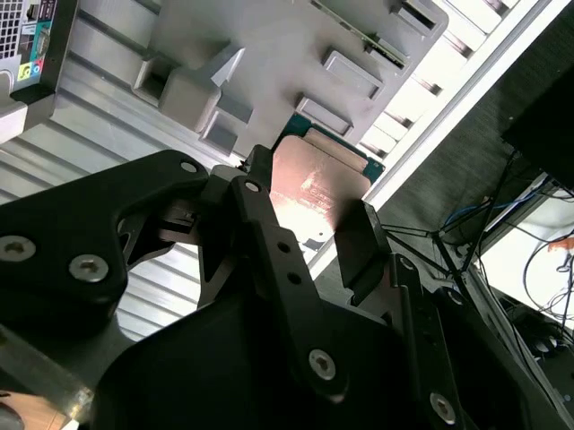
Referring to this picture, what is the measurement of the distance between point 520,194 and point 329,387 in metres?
1.218

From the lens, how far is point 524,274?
4.492 ft

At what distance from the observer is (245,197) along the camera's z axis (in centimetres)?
10.1

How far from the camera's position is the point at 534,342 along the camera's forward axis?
1.700m

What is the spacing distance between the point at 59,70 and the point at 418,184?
1.226 m

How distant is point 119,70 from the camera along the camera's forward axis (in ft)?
1.111

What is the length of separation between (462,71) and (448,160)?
1.032 metres

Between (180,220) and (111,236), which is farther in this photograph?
(180,220)

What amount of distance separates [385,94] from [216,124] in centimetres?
16.5

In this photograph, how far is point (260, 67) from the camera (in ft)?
1.070

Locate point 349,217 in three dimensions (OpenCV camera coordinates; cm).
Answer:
(2.8, 0.2, 15.6)

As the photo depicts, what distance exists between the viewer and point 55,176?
0.405 metres

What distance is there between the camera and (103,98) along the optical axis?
1.161 feet

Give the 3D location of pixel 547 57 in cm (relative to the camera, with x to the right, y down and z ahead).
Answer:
(78.8, -46.8, 105.8)

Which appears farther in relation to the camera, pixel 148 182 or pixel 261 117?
pixel 261 117

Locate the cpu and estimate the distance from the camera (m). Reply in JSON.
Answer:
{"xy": [318, 184], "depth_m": 0.148}

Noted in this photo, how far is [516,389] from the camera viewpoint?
8.5 centimetres

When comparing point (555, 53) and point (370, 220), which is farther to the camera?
point (555, 53)
